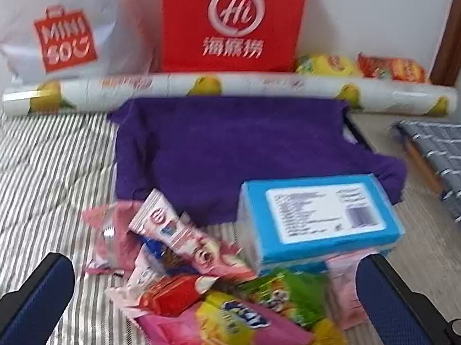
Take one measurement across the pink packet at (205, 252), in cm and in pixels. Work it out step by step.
Physical size ≈ 11.1 cm
Edge pixels: (141, 207), (245, 281)
Apparent size = √((245 − 141)² + (281 − 207)²) = 128 px
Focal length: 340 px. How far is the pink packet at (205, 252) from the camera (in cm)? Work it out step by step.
Depth = focal length × physical size ÷ apparent size = 340 × 11.1 ÷ 128 = 29.5 cm
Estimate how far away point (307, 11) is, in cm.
62.5
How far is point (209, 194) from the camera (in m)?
0.353
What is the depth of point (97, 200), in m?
0.380
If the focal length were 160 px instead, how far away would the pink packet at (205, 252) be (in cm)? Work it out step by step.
Depth = focal length × physical size ÷ apparent size = 160 × 11.1 ÷ 128 = 13.9 cm
